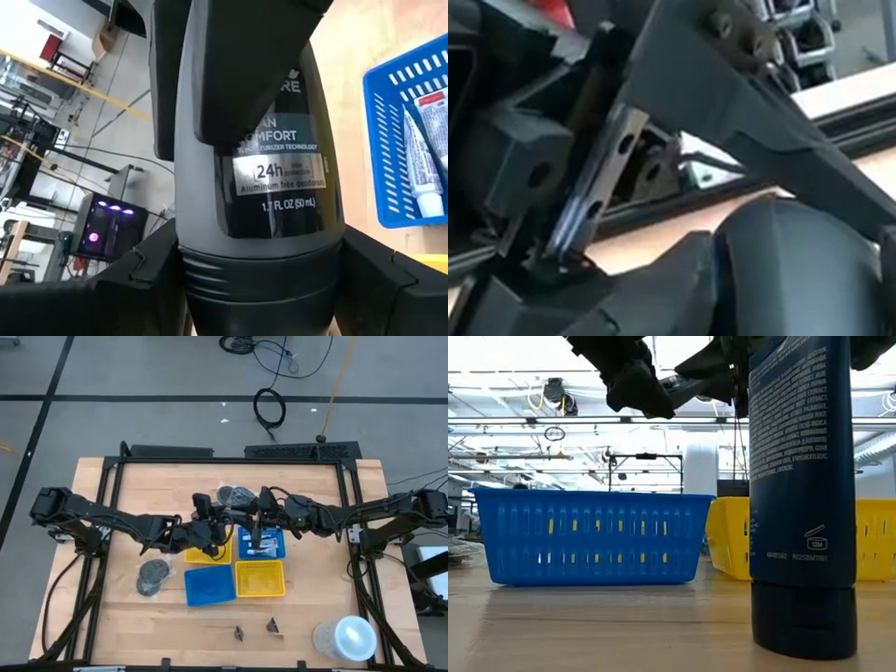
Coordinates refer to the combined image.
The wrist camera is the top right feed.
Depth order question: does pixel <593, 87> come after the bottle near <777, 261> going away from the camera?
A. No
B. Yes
B. Yes
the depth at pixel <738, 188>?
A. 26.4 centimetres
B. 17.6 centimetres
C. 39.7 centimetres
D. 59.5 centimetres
D. 59.5 centimetres
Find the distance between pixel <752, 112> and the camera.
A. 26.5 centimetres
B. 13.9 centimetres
B. 13.9 centimetres
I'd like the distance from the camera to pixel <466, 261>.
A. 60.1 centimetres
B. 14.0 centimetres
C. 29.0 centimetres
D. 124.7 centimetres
A. 60.1 centimetres
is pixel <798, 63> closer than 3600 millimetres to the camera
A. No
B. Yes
B. Yes
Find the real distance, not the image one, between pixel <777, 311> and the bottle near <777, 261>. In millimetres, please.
11 millimetres.
